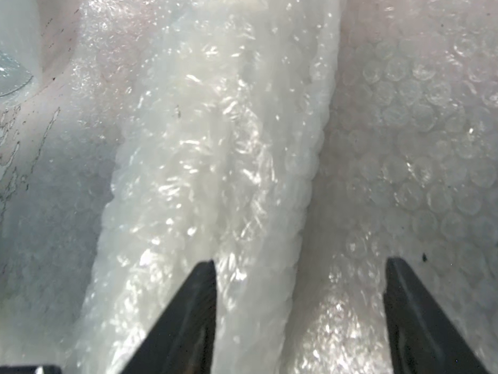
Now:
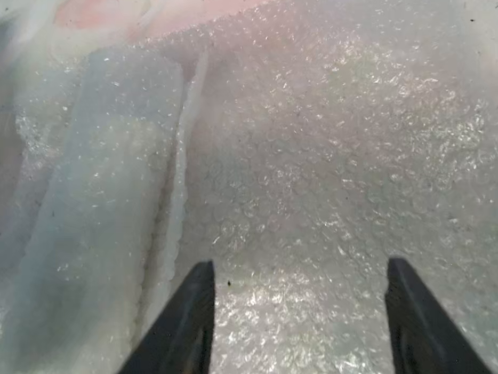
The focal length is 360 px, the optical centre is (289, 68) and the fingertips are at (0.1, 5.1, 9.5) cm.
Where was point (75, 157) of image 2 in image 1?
[176, 17]
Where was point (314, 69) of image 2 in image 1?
out of view
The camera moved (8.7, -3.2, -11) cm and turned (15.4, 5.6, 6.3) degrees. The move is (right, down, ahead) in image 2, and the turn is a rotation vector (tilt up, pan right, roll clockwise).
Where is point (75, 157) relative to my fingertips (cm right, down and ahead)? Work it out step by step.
Same point in image 1: (176, 17)
Lens distortion: small
Corrected for the turn = (176, 17) rotated by (-15.4, -5.6, -6.3) degrees = (136, 129)
Shift in x = 136 - 75 = 61 px
Pixels from centre = 136 - 289 = -153 px
Depth = (focal length * move right - pixels from centre * move ahead) / shift = (360 * 8.7 - (-153) * (-11)) / 61 = (3132 - 1683) / 61 = 1449 / 61 = 23.8 cm
Right of the camera ≈ -14.2 cm
Down from the camera ≈ 5.4 cm
Offset = (right, down, depth) - fingertips = (-14.2, 5.4, 23.8) - (0.1, 5.1, 9.5) = (-14.3, 0.3, 14.3) cm
Between the fingers? no
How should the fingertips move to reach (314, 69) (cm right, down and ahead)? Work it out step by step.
Same point in image 1: out of view, so can't triangulate
Depth ≈ 28.3 cm
Right of the camera = (x - centre x) * depth / focal length = (314 - 289) * 28.3 / 360 = 2.0 cm
Down from the camera = (y - centre y) * depth / focal length = (69 - 68) * 28.3 / 360 = 0.1 cm
Offset = (right, down, depth) - fingertips = (2.0, 0.1, 28.3) - (0.1, 5.1, 9.5) = (1.9, -5.0, 18.8) cm
Between the fingers? no
